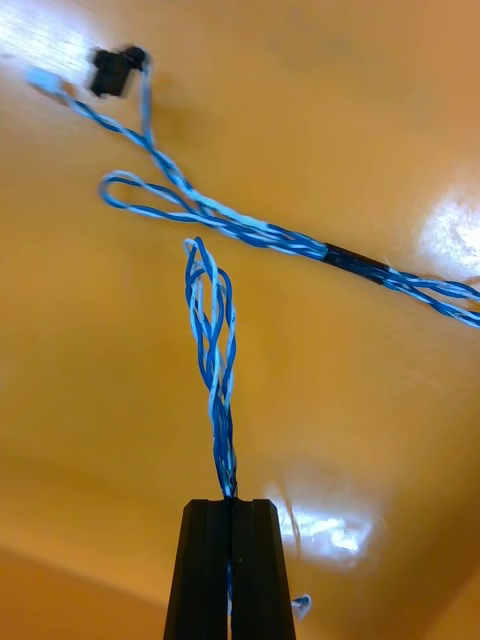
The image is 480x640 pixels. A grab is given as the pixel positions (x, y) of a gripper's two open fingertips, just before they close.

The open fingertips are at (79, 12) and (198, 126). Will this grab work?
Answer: Yes

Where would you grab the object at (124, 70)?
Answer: [[116, 20], [152, 153]]

